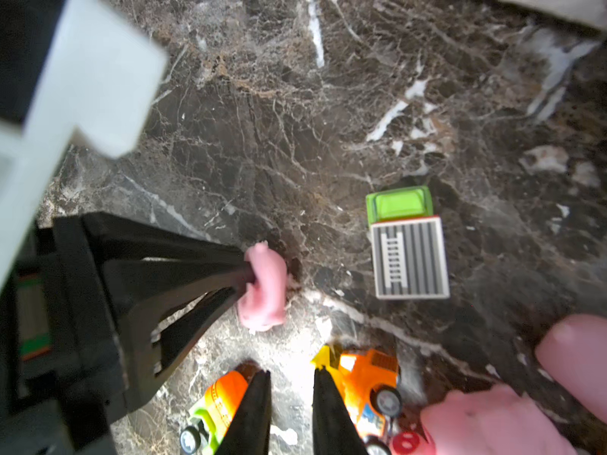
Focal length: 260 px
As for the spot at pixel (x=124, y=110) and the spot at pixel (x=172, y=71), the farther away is the spot at pixel (x=172, y=71).
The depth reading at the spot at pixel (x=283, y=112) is seventeen centimetres.
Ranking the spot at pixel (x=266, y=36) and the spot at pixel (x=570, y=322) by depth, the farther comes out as the spot at pixel (x=266, y=36).
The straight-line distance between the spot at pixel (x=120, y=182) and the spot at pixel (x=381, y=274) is twenty-two centimetres.
